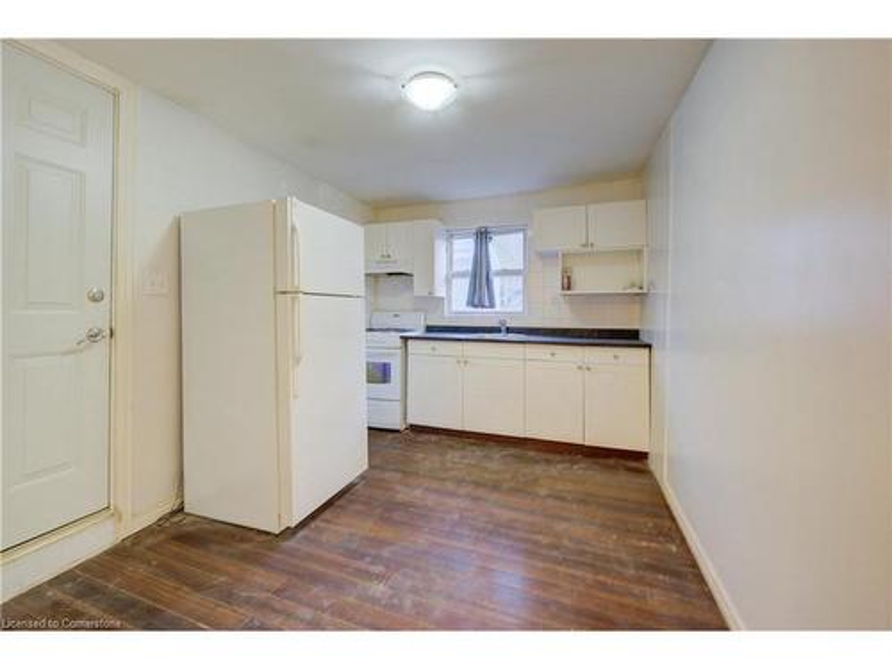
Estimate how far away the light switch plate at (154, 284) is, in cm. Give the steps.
Endpoints: (142, 282), (170, 282)
Physical size: about 14.2 cm
Apparent size = 170 - 142 = 28 px
Focal length: about 390 px
Distance = focal length * physical size / apparent size = 390 * 14.2 / 28 = 197.8 cm
